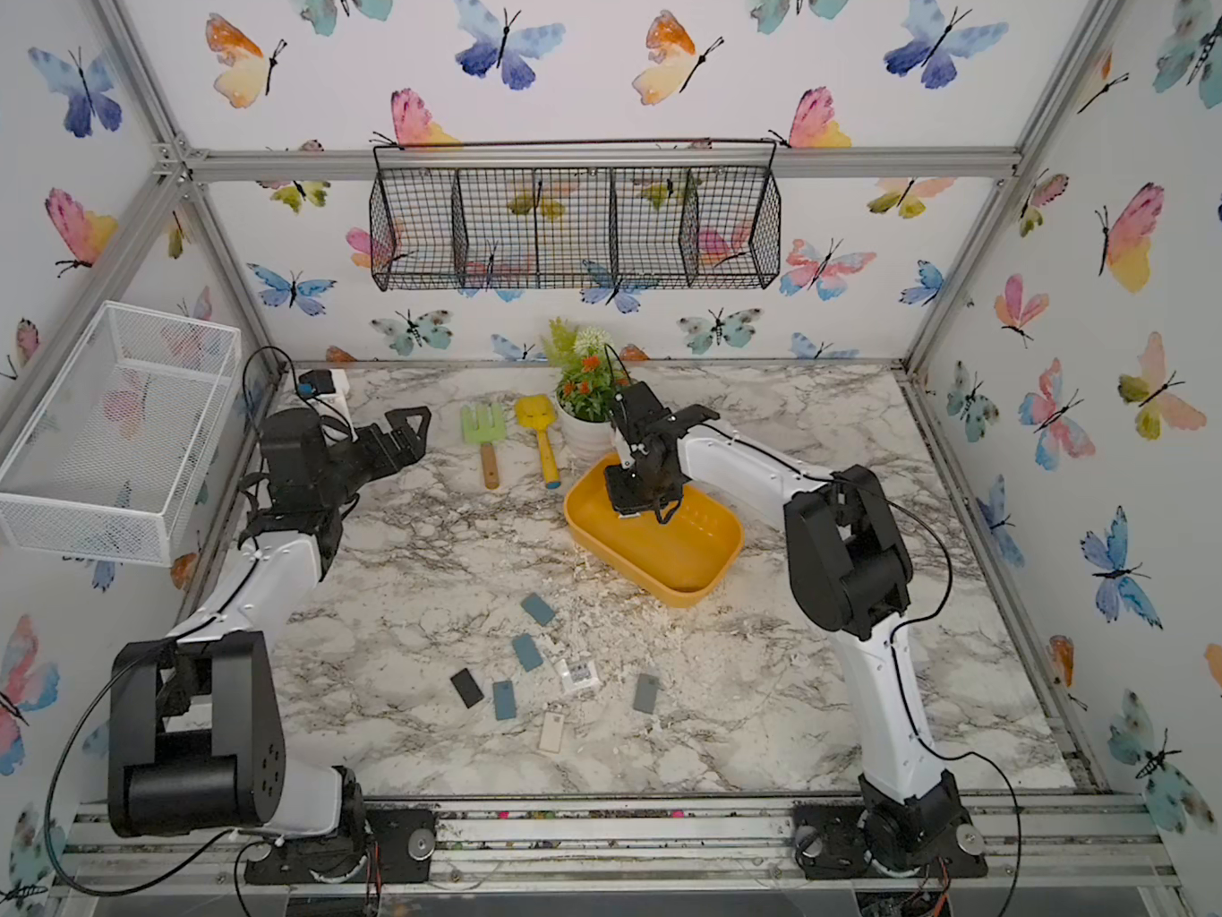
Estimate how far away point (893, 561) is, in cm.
60.8
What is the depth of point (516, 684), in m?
0.871
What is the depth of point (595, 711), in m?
0.854
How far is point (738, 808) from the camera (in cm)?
78.4
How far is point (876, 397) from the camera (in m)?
1.192
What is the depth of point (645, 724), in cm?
84.2
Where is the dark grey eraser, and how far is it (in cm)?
(465, 687), 86.8 cm
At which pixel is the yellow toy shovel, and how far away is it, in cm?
(537, 412), 113.6 cm
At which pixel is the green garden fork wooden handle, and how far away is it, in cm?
(484, 427), 114.6 cm
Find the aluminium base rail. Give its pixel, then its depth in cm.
(702, 843), 76.7 cm
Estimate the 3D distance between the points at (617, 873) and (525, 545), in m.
0.423
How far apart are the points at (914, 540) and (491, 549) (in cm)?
63.2
